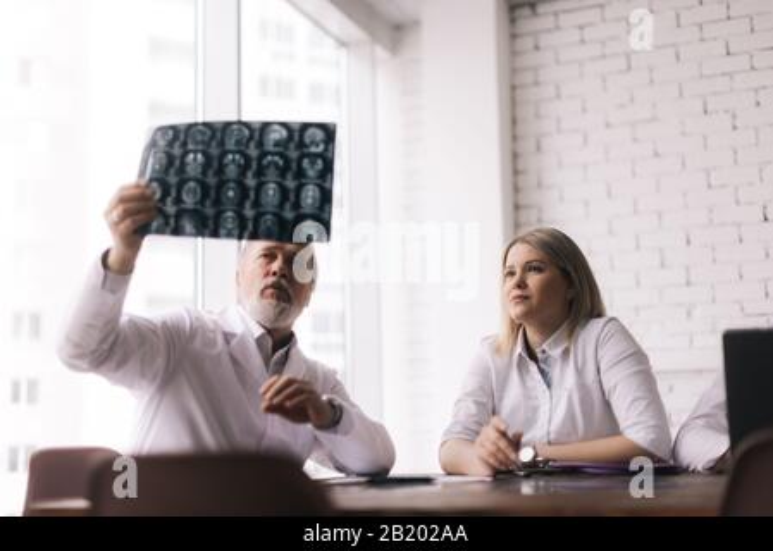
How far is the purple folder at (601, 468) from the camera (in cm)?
220.3
